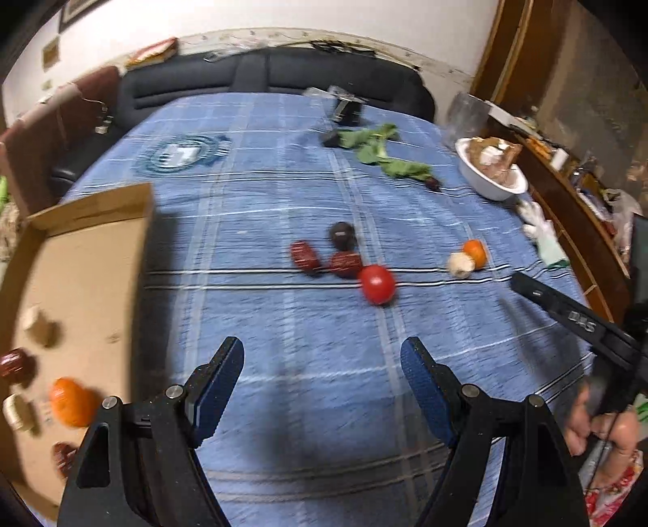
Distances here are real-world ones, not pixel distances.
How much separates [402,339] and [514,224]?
30.7cm

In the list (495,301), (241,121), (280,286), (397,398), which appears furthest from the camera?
(241,121)

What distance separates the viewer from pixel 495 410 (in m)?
0.060

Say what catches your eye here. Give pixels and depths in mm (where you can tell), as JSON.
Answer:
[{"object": "dark red fruit", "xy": [16, 365]}, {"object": "red tomato", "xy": [378, 284], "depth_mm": 187}, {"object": "dark plum", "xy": [342, 234], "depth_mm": 219}, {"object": "cardboard box", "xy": [87, 260]}]

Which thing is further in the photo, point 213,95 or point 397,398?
point 213,95

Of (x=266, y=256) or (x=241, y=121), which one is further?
(x=241, y=121)

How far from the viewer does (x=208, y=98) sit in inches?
17.57

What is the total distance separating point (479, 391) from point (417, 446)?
0.338 ft

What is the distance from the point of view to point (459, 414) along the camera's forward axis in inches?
2.47

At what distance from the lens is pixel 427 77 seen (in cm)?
105.1

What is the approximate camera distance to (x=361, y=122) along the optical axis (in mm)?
446

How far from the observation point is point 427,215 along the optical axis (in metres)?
0.286

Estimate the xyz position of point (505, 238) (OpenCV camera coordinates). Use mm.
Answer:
(268, -50, 290)

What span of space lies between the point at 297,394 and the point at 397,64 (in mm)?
1511

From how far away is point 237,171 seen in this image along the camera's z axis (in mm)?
281

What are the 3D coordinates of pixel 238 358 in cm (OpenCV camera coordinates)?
(-3.9, 3.9, 10.5)

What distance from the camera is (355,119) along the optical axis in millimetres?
418

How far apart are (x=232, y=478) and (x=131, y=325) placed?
0.114 m
